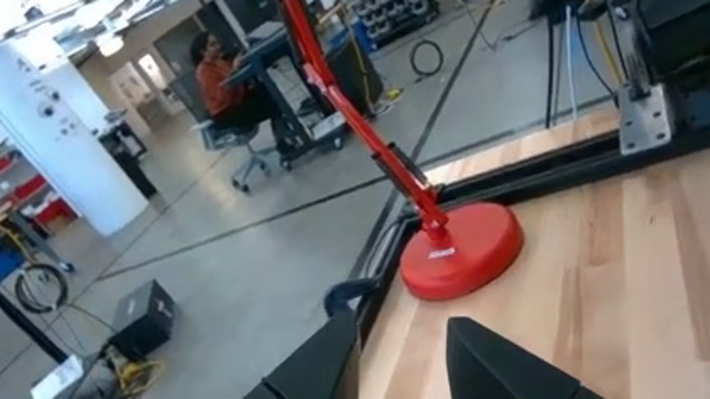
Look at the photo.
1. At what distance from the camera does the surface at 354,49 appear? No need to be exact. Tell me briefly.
462 centimeters.
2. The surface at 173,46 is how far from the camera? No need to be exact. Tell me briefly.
The camera is 508 centimeters from the surface at 173,46.
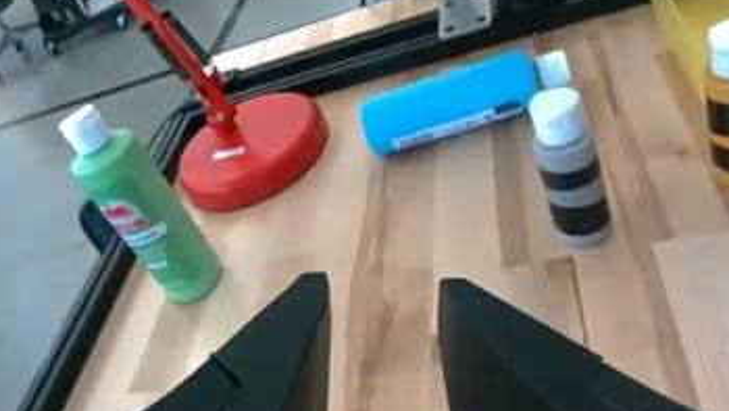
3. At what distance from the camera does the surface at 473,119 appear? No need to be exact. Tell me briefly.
53 centimeters.
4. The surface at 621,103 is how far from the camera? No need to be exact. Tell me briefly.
The camera is 51 centimeters from the surface at 621,103.
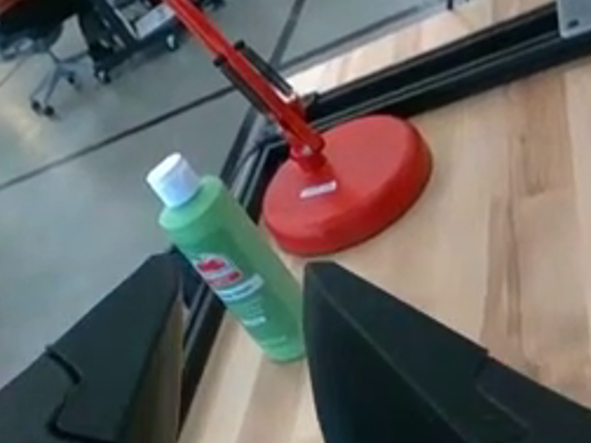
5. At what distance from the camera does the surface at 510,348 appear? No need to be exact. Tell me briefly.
46 centimeters.
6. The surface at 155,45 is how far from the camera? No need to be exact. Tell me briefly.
The camera is 426 centimeters from the surface at 155,45.
